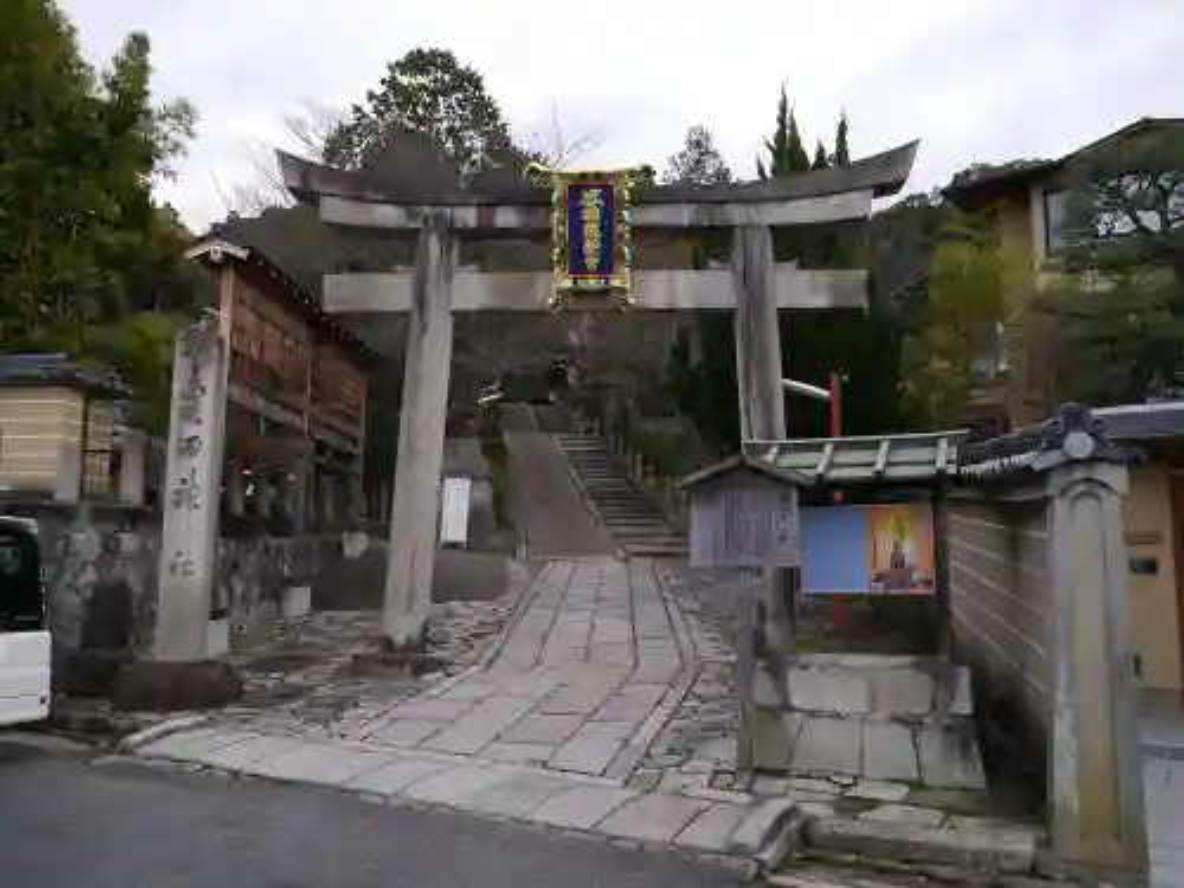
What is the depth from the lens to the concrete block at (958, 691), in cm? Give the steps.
Edges: (958, 665), (962, 716)
Actual size across the view ≈ 38.9 cm
Size in pixels = √((962 − 958)² + (716 − 665)²) = 51 px
Focal length ≈ 990 px
Distance = focal length × actual size / size in pixels = 990 × 38.9 / 51 = 755.1 cm
